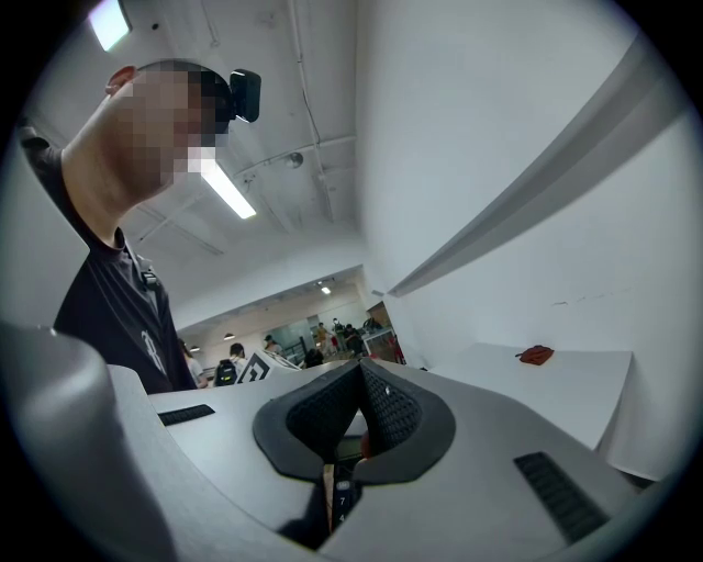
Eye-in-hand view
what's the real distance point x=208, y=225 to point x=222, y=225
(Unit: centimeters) That's roughly 22.2cm.
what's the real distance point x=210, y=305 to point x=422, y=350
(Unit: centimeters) That's roughly 361.5cm.
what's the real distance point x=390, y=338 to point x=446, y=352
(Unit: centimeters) That's roughly 221.4cm.
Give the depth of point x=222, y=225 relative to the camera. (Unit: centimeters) Point x=222, y=225 sits about 214.1cm away.
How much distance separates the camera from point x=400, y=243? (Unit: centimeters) Roughly 137.8cm from the viewpoint.
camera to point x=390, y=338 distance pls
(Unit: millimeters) 3585mm from the camera.
